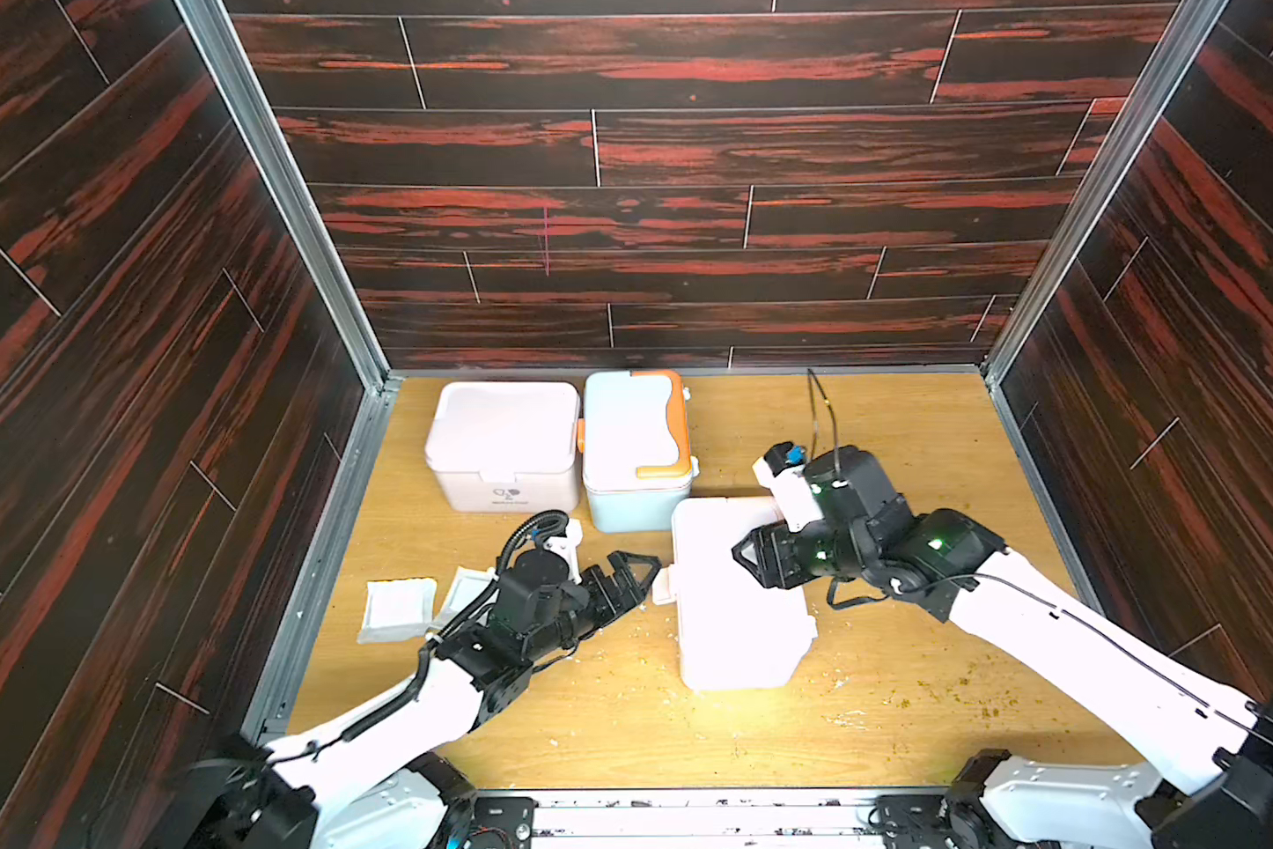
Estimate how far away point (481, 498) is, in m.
1.00
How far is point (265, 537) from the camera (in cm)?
92.5
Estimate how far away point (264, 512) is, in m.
0.93
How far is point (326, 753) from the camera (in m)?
0.47
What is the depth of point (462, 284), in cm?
107.4
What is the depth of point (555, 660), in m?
0.72
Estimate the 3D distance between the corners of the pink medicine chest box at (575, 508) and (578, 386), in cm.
19.1
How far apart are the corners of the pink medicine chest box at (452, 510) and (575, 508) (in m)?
0.19
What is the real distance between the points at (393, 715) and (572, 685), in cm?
37.8
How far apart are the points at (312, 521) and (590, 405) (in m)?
0.50
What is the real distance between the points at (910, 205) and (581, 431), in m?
0.60
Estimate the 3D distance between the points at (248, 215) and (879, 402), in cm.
104.1
